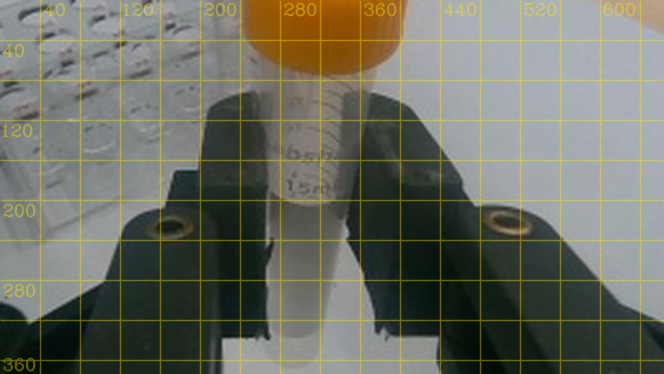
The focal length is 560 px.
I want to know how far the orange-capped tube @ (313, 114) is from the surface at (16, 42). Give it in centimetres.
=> Looks like 21 cm.
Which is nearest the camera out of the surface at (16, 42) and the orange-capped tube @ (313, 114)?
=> the orange-capped tube @ (313, 114)
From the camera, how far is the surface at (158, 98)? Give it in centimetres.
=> It's about 23 cm away.
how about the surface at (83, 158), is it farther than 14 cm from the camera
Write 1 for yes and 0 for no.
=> 1
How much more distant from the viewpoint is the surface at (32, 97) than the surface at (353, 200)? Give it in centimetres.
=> Roughly 11 cm farther from the camera.
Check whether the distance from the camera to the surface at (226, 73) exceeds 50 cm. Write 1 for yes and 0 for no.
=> 0
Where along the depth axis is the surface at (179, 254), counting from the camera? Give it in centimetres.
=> Roughly 7 cm from the viewpoint.
